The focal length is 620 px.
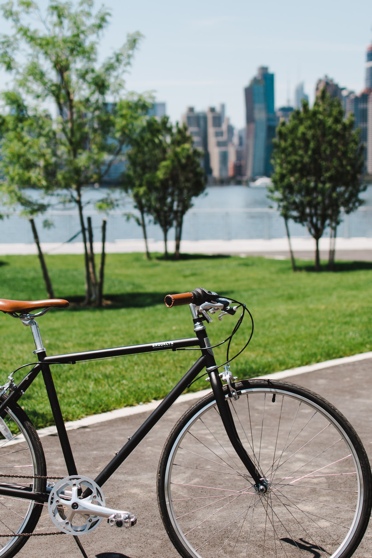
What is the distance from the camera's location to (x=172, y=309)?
35.8ft

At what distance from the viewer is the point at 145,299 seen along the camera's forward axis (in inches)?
480

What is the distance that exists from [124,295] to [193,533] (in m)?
9.87

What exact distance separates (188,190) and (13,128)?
990 centimetres

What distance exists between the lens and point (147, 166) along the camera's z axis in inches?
779

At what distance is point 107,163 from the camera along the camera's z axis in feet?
39.6

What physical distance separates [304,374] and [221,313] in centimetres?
354

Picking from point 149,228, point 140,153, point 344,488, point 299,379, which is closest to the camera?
point 344,488

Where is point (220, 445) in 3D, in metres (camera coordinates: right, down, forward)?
(0.20, 0.94, 3.52)

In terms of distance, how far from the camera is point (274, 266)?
16.9 metres

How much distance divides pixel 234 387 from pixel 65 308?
30.1 feet

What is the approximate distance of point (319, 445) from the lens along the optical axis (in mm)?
4283

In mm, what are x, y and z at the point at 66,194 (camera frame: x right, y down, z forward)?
(-2301, -1633, 11881)

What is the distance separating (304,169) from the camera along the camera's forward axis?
15.9 metres

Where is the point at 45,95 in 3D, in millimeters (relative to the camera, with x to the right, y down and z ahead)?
(-2514, -3291, 11024)

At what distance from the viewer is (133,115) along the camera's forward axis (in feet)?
35.9

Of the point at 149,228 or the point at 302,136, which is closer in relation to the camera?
the point at 302,136

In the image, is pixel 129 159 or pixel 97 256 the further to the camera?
pixel 97 256

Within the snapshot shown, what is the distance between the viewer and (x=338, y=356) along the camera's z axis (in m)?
6.84

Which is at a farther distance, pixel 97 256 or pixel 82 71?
pixel 97 256

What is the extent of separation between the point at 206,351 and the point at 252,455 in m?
1.08

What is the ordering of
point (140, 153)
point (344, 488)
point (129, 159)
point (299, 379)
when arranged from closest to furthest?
1. point (344, 488)
2. point (299, 379)
3. point (129, 159)
4. point (140, 153)

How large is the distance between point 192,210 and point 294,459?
71.9 feet
